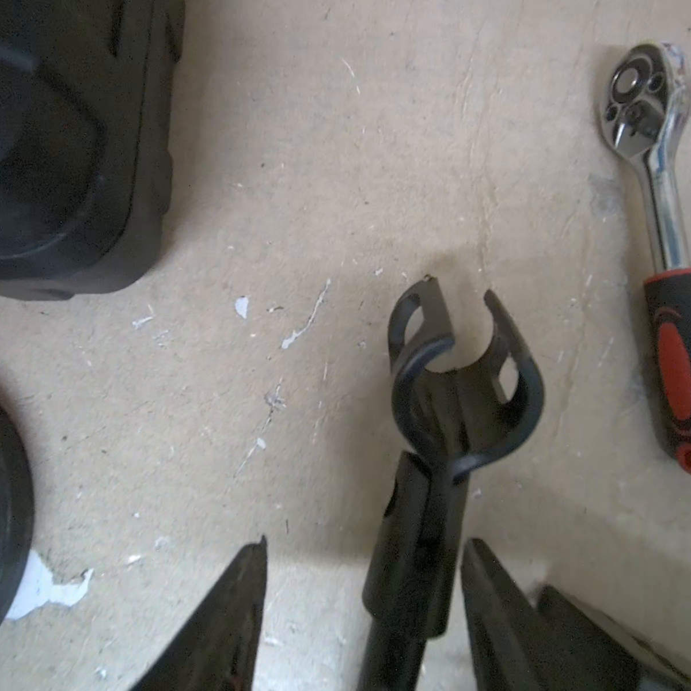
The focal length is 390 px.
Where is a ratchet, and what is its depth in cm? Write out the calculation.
Position in the image: (671, 240)
Opposite edges: (650, 43), (680, 466)
Size in pixels = sqrt((680 - 650)^2 + (466 - 43)^2) = 424 px
Physical size: about 14.6 cm
Distance = focal length * physical size / size in pixels = 390 * 14.6 / 424 = 13.4 cm
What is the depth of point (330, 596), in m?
0.13
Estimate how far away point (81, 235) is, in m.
0.10
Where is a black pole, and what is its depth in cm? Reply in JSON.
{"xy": [409, 574], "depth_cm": 10.1}
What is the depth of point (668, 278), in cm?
13.7
